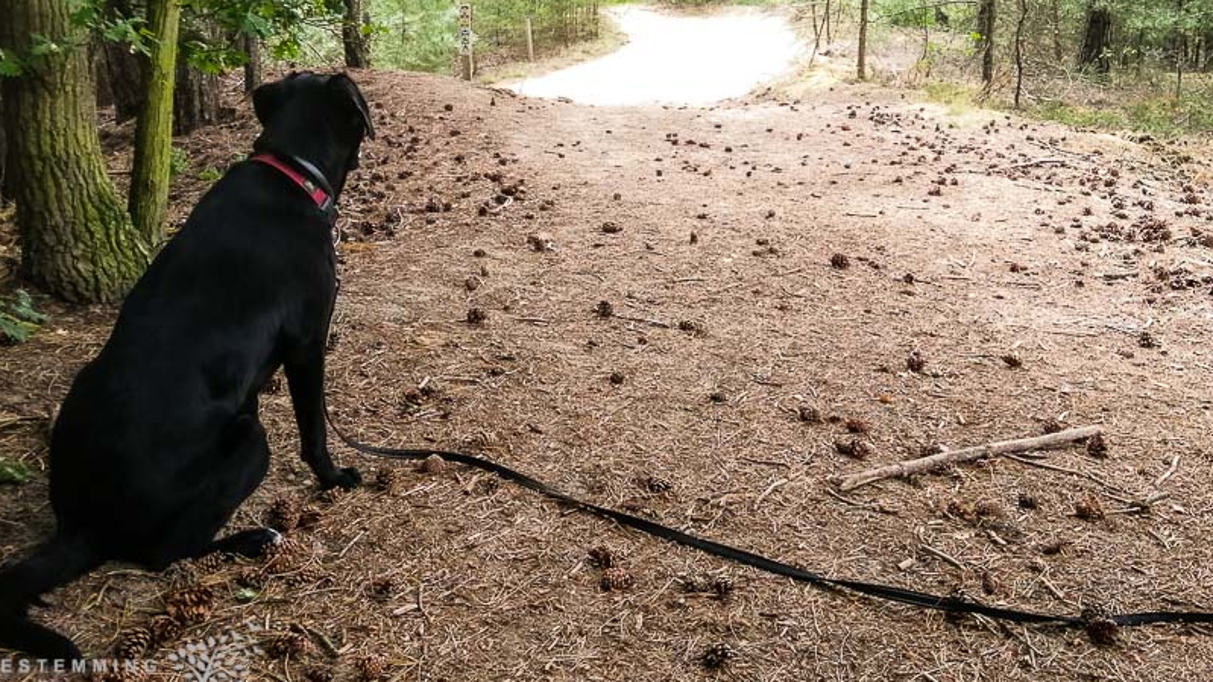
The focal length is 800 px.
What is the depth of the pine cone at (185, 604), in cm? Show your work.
Edge pixels: (164, 608), (212, 608)
Physical size ≈ 15.4 cm
Size in the image = 212 - 164 = 48 px
Distance from the camera = focal length · physical size / size in the image = 800 · 15.4 / 48 = 256.7 cm
